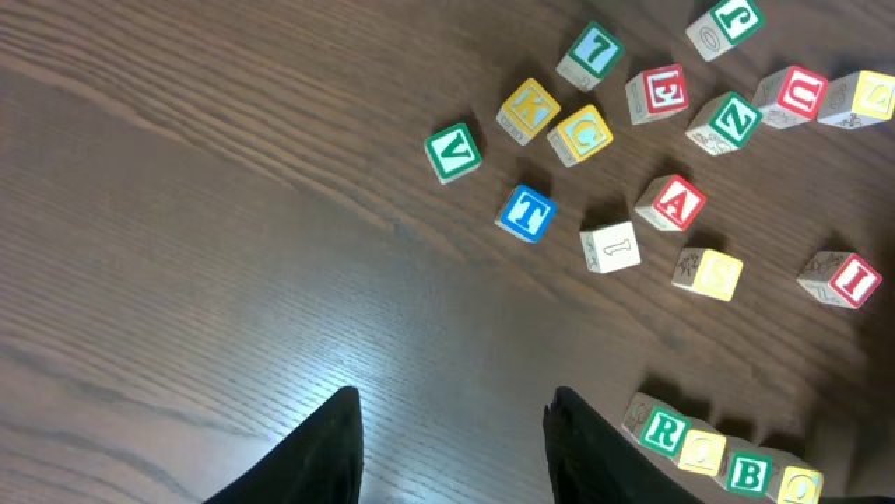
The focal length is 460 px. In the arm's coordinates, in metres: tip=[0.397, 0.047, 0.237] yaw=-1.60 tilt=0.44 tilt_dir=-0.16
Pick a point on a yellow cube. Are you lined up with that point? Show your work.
Yellow cube: at (579, 137)
Spot straight below the gripper: (428, 292)
Error right in the image ≈ 0.100 m
Error up in the image ≈ 0.109 m
Image right, in the arm's axes = (cos(yaw), sin(yaw)) = (cos(-1.60), sin(-1.60)) = (-0.029, -1.000)
Image up, in the arm's axes = (-sin(yaw), cos(yaw)) = (1.000, -0.029)
Move = error right · image right + error up · image up = 0.100 · (-0.029, -1.000) + 0.109 · (1.000, -0.029) = (0.106, -0.103) m
New position = tip + move = (0.397, 0.047) + (0.106, -0.103) = (0.503, -0.056) m
Length of the move = √(0.106² + (-0.103)²) = 0.148 m
Lined up (within 0.02 m)? 0.148 ≥ 0.02, so no
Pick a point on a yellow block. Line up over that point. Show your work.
Yellow block: at (719, 272)
Spot straight below the gripper: (428, 292)
Error right in the image ≈ 0.202 m
Error up in the image ≈ 0.019 m
Image right, in the arm's axes = (cos(yaw), sin(yaw)) = (cos(-1.60), sin(-1.60)) = (-0.029, -1.000)
Image up, in the arm's axes = (-sin(yaw), cos(yaw)) = (1.000, -0.029)
Move = error right · image right + error up · image up = 0.202 · (-0.029, -1.000) + 0.019 · (1.000, -0.029) = (0.013, -0.203) m
New position = tip + move = (0.397, 0.047) + (0.013, -0.203) = (0.410, -0.156) m
Length of the move = √(0.013² + (-0.203)²) = 0.203 m
Lined up to begin with (within 0.02 m)? 0.203 ≥ 0.02, so no
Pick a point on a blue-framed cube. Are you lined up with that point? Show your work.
Blue-framed cube: at (529, 209)
Spot straight below the gripper: (428, 292)
Error right in the image ≈ 0.066 m
Error up in the image ≈ 0.060 m
Image right, in the arm's axes = (cos(yaw), sin(yaw)) = (cos(-1.60), sin(-1.60)) = (-0.029, -1.000)
Image up, in the arm's axes = (-sin(yaw), cos(yaw)) = (1.000, -0.029)
Move = error right · image right + error up · image up = 0.066 · (-0.029, -1.000) + 0.060 · (1.000, -0.029) = (0.058, -0.068) m
New position = tip + move = (0.397, 0.047) + (0.058, -0.068) = (0.455, -0.021) m
Length of the move = √(0.058² + (-0.068)²) = 0.089 m
Lined up (within 0.02 m)? 0.089 ≥ 0.02, so no
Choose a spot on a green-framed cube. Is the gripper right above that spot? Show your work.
Green-framed cube: at (452, 151)
Spot straight below the gripper: (428, 292)
Error right in the image ≈ 0.014 m
Error up in the image ≈ 0.097 m
Image right, in the arm's axes = (cos(yaw), sin(yaw)) = (cos(-1.60), sin(-1.60)) = (-0.029, -1.000)
Image up, in the arm's axes = (-sin(yaw), cos(yaw)) = (1.000, -0.029)
Move = error right · image right + error up · image up = 0.014 · (-0.029, -1.000) + 0.097 · (1.000, -0.029) = (0.097, -0.017) m
New position = tip + move = (0.397, 0.047) + (0.097, -0.017) = (0.494, 0.030) m
Length of the move = √(0.097² + (-0.017)²) = 0.098 m
Lined up (within 0.02 m)? 0.098 ≥ 0.02, so no
